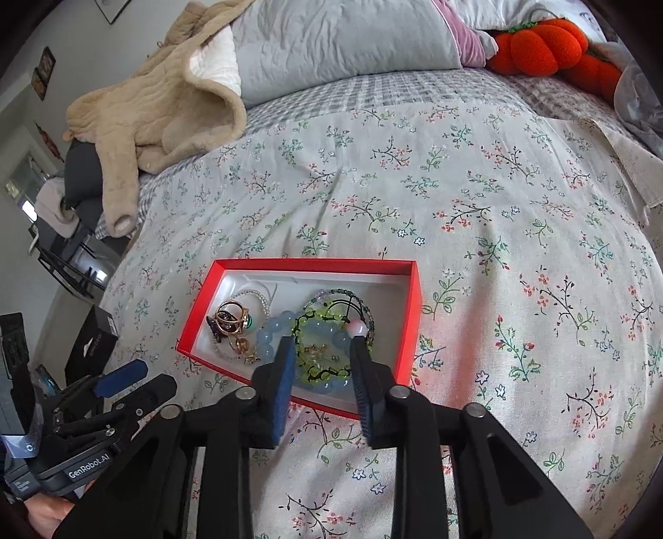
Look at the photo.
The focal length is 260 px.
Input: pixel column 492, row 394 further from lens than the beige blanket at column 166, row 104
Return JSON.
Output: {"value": false}
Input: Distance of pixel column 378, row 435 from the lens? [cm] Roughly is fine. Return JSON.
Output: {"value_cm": 6}
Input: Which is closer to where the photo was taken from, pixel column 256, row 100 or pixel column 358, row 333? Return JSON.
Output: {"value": "pixel column 358, row 333"}
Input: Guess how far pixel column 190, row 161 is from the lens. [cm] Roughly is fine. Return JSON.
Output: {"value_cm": 52}
